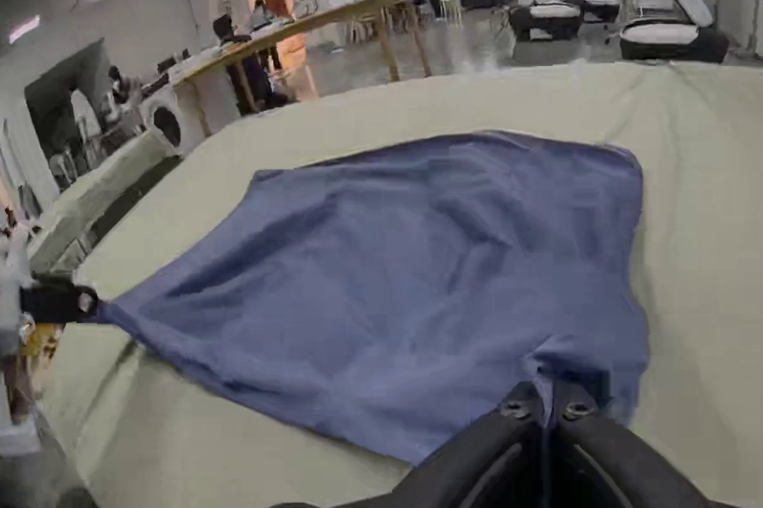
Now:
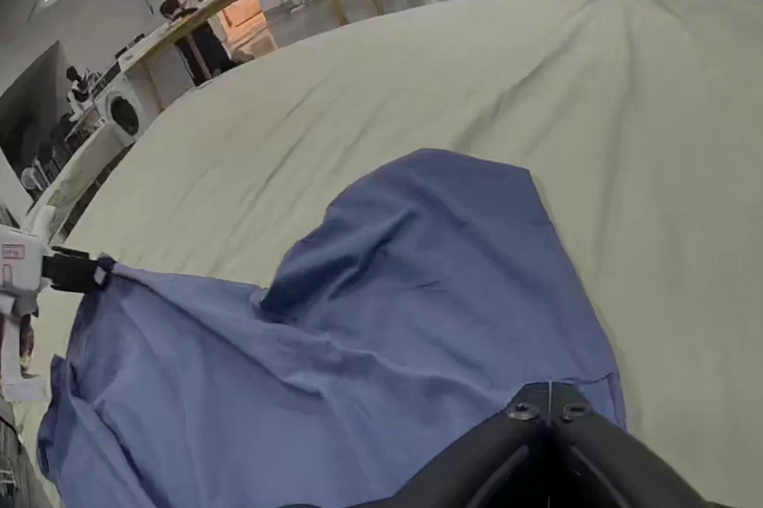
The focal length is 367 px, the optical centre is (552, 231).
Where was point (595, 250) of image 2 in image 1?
[662, 276]
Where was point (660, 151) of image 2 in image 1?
[702, 212]
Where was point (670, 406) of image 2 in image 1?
[719, 373]
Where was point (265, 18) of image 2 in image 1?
[305, 54]
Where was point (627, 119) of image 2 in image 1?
[677, 187]
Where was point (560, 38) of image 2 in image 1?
[617, 116]
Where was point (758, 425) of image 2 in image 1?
out of view
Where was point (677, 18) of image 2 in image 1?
[710, 101]
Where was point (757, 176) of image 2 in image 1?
out of view
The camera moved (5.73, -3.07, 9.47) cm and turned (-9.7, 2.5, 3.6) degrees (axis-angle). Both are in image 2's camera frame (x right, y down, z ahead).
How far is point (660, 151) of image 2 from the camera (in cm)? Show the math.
In image 1: (702, 212)
Lens distortion: too large to triangulate
Estimated depth ~ 28.0 cm
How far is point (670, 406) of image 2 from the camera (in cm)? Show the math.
In image 1: (719, 373)
Lens distortion: too large to triangulate
Estimated depth ~ 15.8 cm
